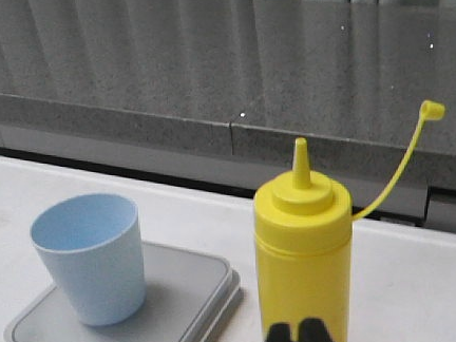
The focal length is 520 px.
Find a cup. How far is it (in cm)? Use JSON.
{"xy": [79, 251], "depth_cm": 35.4}
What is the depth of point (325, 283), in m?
0.320
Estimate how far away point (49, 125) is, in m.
0.683
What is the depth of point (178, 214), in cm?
61.4
